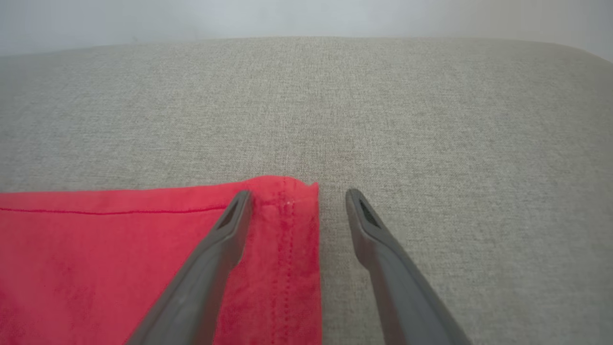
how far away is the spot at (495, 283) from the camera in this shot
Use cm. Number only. 9.6
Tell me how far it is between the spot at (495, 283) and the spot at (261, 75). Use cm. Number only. 18.4
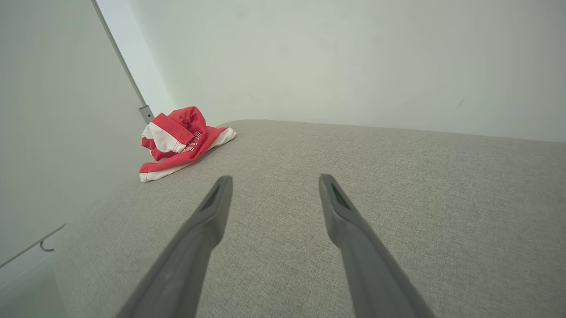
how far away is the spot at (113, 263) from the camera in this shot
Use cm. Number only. 26.3
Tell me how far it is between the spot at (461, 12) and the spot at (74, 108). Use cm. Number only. 122.6
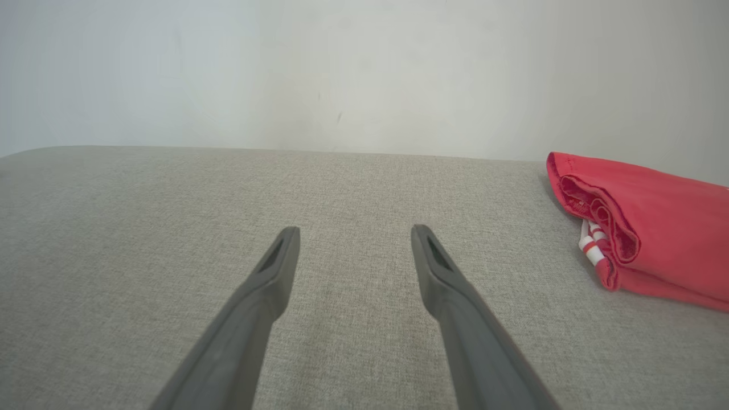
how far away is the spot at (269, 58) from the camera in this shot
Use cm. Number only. 44.4
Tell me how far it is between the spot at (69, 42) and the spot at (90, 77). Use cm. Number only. 6.3
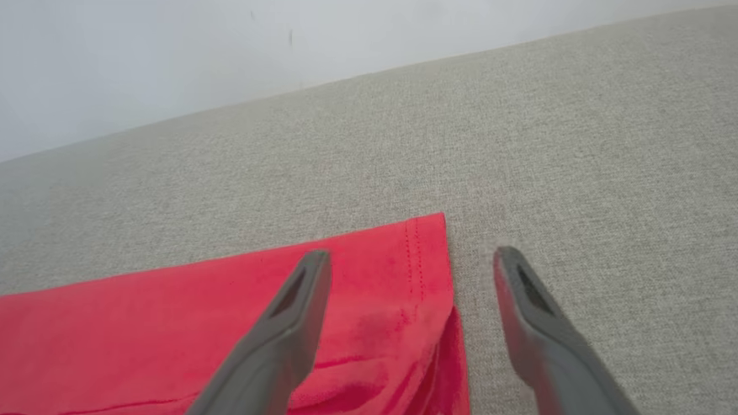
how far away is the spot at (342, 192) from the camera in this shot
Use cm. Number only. 24.0
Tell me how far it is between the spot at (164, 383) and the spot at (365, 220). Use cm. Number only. 11.4
